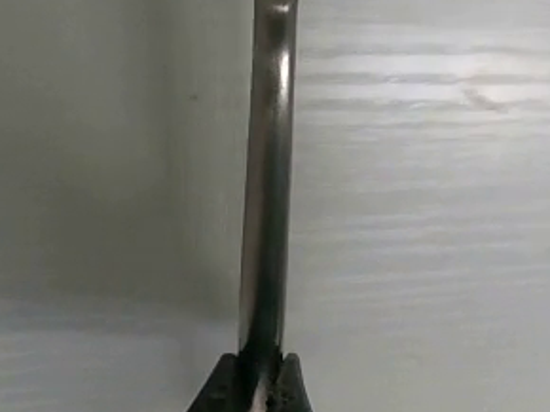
- Which is the far one, the spot at (251, 401) or the spot at (215, 283)? Tell me briefly.
- The spot at (215, 283) is farther.
- Can you estimate how far the spot at (251, 401) is from the spot at (406, 8)? Give it in metres. Tell me briefly.
- Roughly 0.068 metres in a straight line.
- In three-dimensional space, how far apart are the spot at (215, 283) and the spot at (116, 386)? Give it in metres. Tell me briefly.
- The distance is about 0.033 metres.
- Could you work out the distance between the spot at (319, 16) and the spot at (465, 183)? Give it in metres. Tell me briefly.
- Roughly 0.050 metres in a straight line.
- camera to the spot at (116, 386) distance pls
Give it in metres. Tell me briefly.
- That's 0.155 metres.
- between the spot at (319, 16) and the spot at (465, 183) which is further from camera
Tell me briefly.
- The spot at (465, 183) is the farther one.
